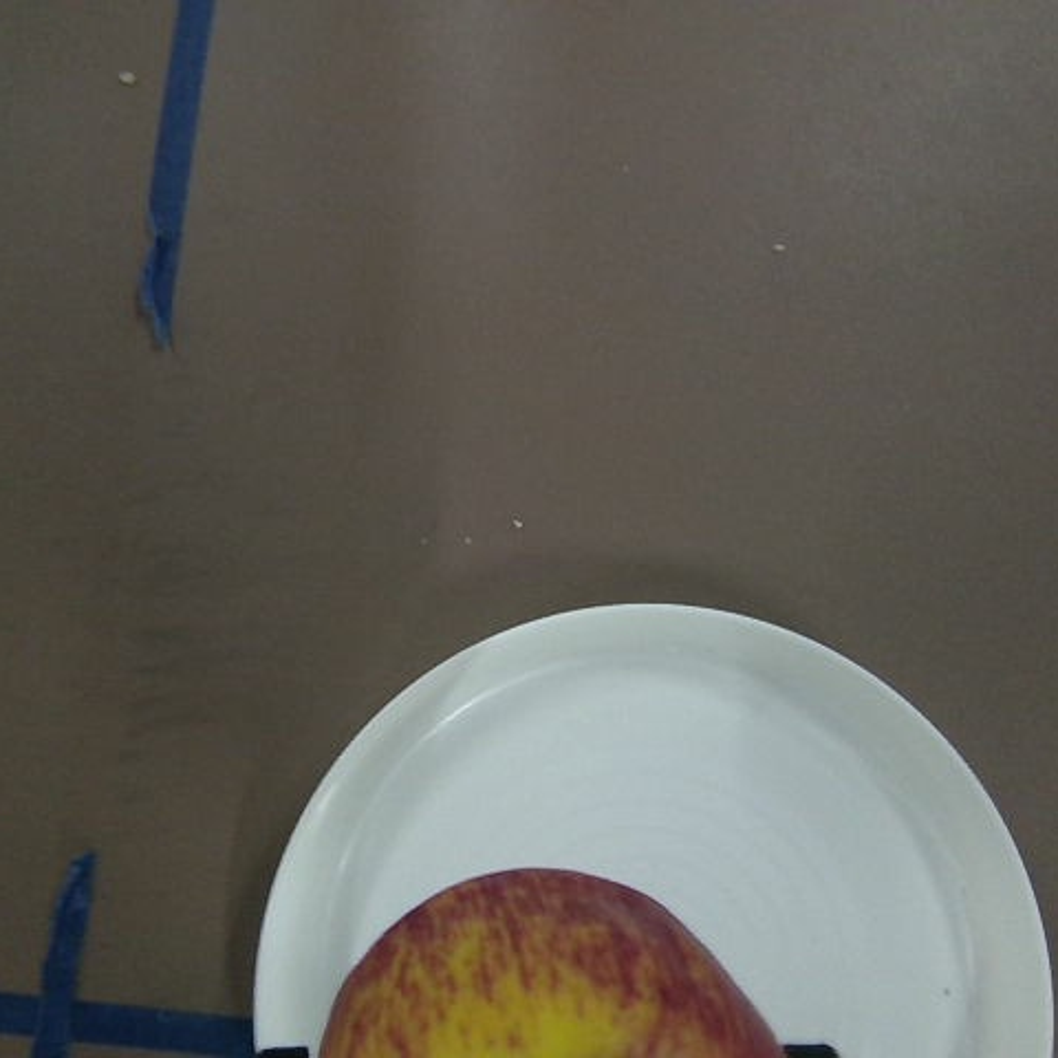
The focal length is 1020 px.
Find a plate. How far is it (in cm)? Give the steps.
Pixel: (688, 754)
Edges: (299, 824), (1008, 834)
Span in the image = sqrt((1008 - 299)**2 + (834 - 824)**2) = 709 px
True span ~ 18.1 cm
Depth = focal length * true span / span in the image = 1020 * 18.1 / 709 = 26.0 cm
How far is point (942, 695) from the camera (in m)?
0.279
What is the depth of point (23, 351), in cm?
29.1
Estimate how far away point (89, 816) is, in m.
0.277
